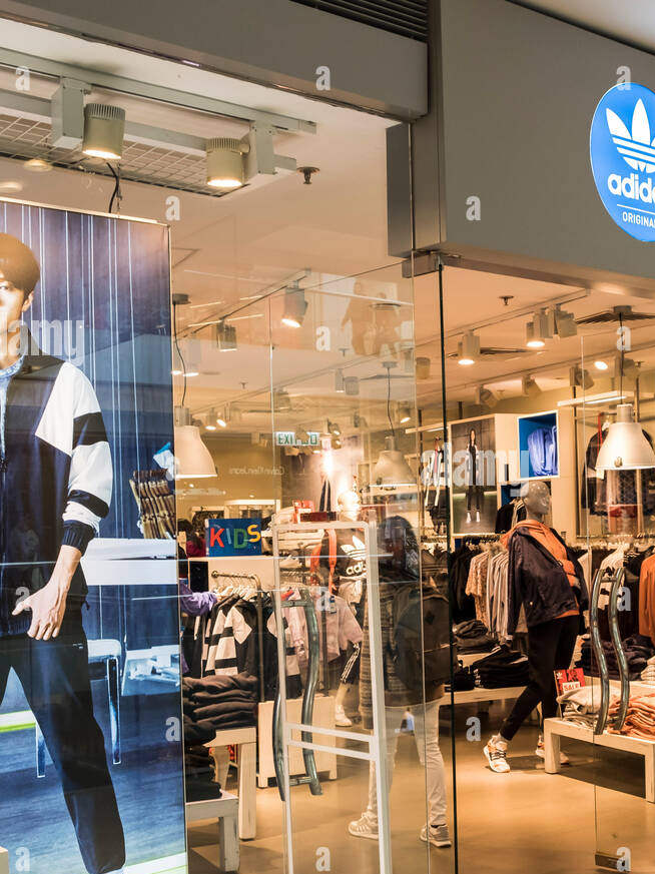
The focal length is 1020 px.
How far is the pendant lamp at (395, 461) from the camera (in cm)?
341.8
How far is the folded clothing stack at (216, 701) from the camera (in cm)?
308.2
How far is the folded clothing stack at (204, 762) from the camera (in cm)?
300.4
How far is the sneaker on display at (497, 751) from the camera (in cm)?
694.1
